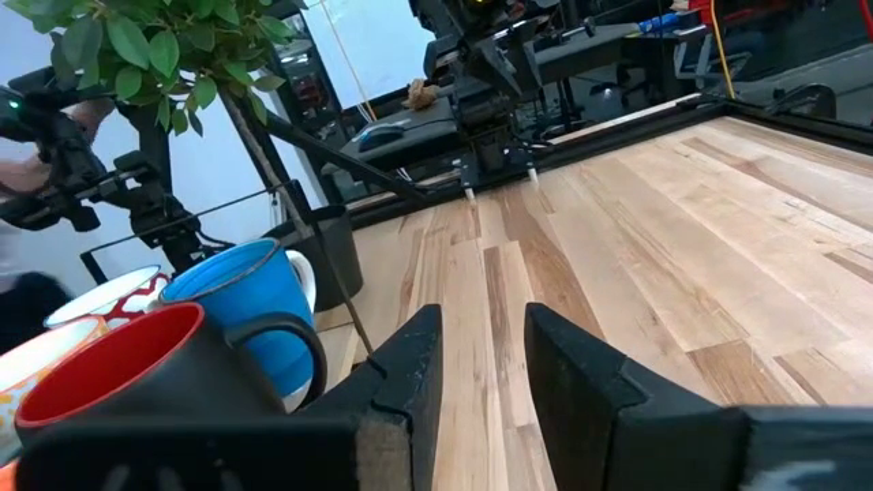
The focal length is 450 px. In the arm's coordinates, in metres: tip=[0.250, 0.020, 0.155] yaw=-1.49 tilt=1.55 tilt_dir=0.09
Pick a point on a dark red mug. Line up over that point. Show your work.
Dark red mug: pixel (168, 367)
Where the gripper would land: below the picture
Gap right in the picture ≈ -0.148 m
Gap up in the picture ≈ 0.068 m
Picture right, in the arm's axes = (cos(yaw), sin(yaw)) = (cos(-1.49), sin(-1.49)) = (0.081, -0.997)
Picture up, in the arm's axes = (-sin(yaw), cos(yaw)) = (0.997, 0.081)
Move = gap right × picture right + gap up × picture up = -0.148 × (0.081, -0.997) + 0.068 × (0.997, 0.081) = (0.056, 0.153) m
Goal = tip + move = (0.250, 0.020) + (0.056, 0.153) = (0.306, 0.173) m
Length of the move = √(0.056² + 0.153²) = 0.163 m
Lined up already (within 0.02 m)? 0.163 ≥ 0.02, so no
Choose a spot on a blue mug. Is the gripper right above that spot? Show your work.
Blue mug: pixel (253, 281)
Where the gripper would land: below the picture
Gap right in the picture ≈ -0.152 m
Gap up in the picture ≈ 0.168 m
Picture right, in the arm's axes = (cos(yaw), sin(yaw)) = (cos(-1.49), sin(-1.49)) = (0.081, -0.997)
Picture up, in the arm's axes = (-sin(yaw), cos(yaw)) = (0.997, 0.081)
Move = gap right × picture right + gap up × picture up = -0.152 × (0.081, -0.997) + 0.168 × (0.997, 0.081) = (0.155, 0.165) m
Goal = tip + move = (0.250, 0.020) + (0.155, 0.165) = (0.405, 0.185) m
Length of the move = √(0.155² + 0.165²) = 0.226 m
Lined up (within 0.02 m)? 0.226 ≥ 0.02, so no
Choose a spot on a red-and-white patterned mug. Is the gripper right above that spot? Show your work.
Red-and-white patterned mug: pixel (119, 299)
Where the gripper would land: below the picture
Gap right in the picture ≈ -0.274 m
Gap up in the picture ≈ 0.198 m
Picture right, in the arm's axes = (cos(yaw), sin(yaw)) = (cos(-1.49), sin(-1.49)) = (0.081, -0.997)
Picture up, in the arm's axes = (-sin(yaw), cos(yaw)) = (0.997, 0.081)
Move = gap right × picture right + gap up × picture up = -0.274 × (0.081, -0.997) + 0.198 × (0.997, 0.081) = (0.175, 0.289) m
Goal = tip + move = (0.250, 0.020) + (0.175, 0.289) = (0.425, 0.309) m
Length of the move = √(0.175² + 0.289²) = 0.338 m
Lined up (within 0.02 m)? 0.338 ≥ 0.02, so no
